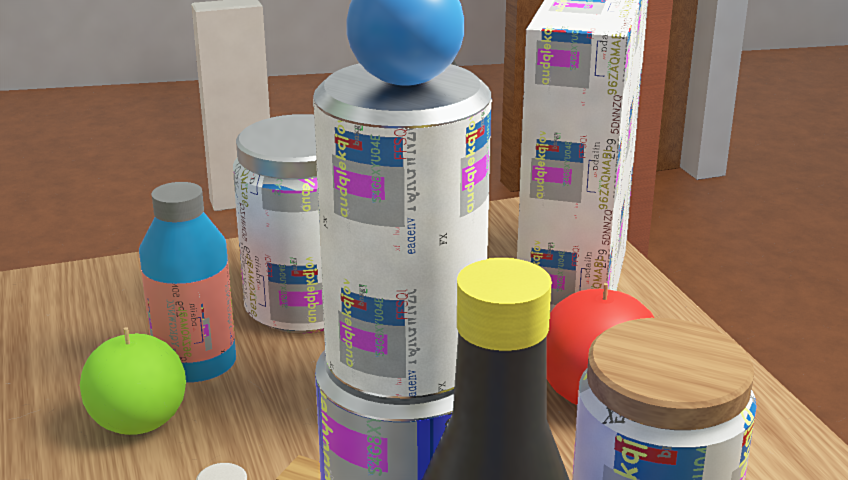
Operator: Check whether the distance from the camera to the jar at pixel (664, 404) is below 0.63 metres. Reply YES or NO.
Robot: YES
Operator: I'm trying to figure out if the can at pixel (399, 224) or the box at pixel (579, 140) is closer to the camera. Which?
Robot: can
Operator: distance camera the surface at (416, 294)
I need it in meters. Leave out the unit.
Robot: 0.428
